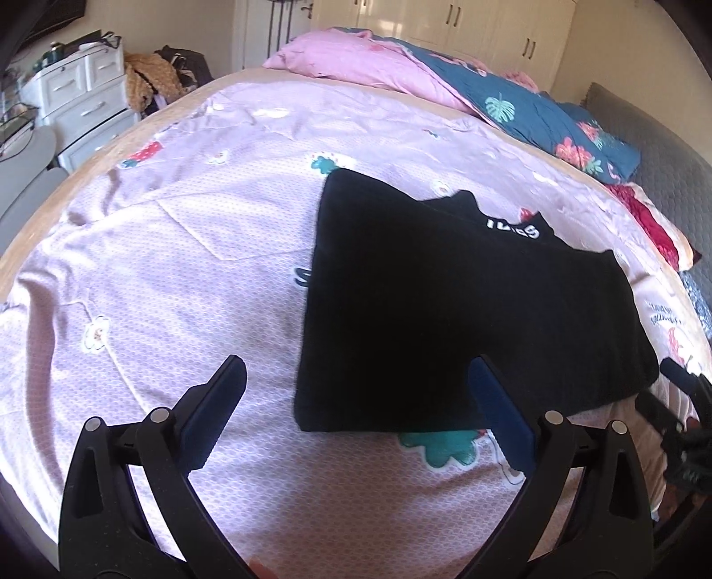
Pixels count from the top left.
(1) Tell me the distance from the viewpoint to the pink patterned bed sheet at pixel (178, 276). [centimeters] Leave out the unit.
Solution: 18.1
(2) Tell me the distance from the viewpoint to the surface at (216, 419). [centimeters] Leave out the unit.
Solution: 7.7
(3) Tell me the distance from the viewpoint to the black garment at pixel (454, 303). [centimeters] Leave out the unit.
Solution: 19.7
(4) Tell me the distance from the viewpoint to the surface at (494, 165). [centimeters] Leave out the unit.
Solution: 44.8
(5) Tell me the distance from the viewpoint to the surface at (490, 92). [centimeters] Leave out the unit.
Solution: 73.0
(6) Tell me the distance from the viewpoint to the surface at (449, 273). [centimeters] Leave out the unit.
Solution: 21.5
